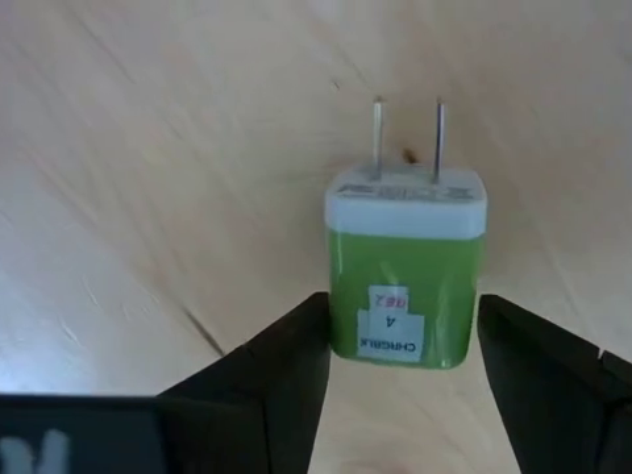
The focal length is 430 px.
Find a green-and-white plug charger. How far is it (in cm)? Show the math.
Pixel: (404, 212)
Endpoints: (328, 231), (483, 237)
Size in pixels = sqrt((483 - 328)^2 + (237 - 231)^2) = 155 px
True size: about 3.1 cm
Depth = focal length * true size / size in pixels = 430 * 3.1 / 155 = 8.6 cm
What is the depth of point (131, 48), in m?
0.108
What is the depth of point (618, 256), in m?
0.108
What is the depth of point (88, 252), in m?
0.133
